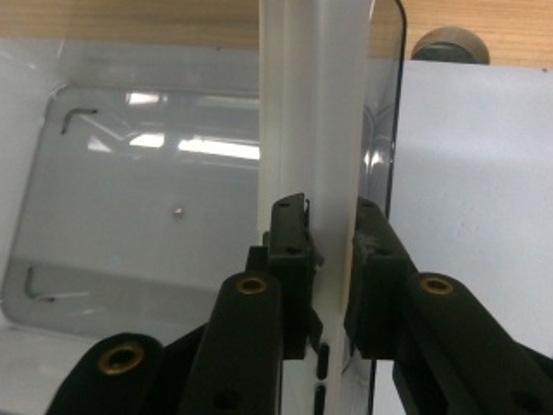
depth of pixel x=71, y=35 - 272 mm.
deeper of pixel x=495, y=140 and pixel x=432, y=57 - Pixel x=432, y=57.
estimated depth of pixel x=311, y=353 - 85 mm.
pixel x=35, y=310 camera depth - 240 mm.
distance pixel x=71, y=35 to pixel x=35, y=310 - 192 mm.
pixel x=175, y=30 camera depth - 258 mm.
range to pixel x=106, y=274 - 237 mm.
